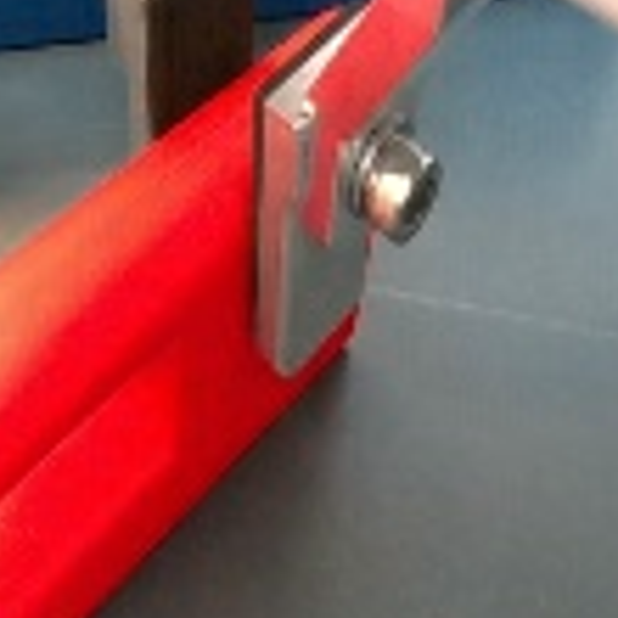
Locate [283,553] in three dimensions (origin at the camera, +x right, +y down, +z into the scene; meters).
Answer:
(-0.005, 0.032, 0.153)

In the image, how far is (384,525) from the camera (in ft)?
0.52

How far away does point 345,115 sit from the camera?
0.12 metres

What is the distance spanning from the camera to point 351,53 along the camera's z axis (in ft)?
0.40

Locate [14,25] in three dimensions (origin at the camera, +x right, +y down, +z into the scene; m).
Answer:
(-0.075, -0.054, 0.221)

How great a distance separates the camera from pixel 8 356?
0.11m

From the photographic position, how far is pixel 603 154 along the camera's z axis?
0.22 metres

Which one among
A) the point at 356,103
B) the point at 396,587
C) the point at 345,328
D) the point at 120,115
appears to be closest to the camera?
the point at 356,103

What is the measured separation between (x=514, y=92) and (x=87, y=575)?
149 millimetres

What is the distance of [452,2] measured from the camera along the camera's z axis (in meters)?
0.11

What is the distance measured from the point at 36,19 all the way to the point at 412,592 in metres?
0.14

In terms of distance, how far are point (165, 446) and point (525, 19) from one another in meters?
0.15

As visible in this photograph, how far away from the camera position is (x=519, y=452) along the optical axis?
0.17 meters

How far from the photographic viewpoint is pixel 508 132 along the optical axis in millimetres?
224

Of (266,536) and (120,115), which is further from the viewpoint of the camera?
(120,115)

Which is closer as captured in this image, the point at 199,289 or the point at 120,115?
the point at 199,289

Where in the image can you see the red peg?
(70, 446)
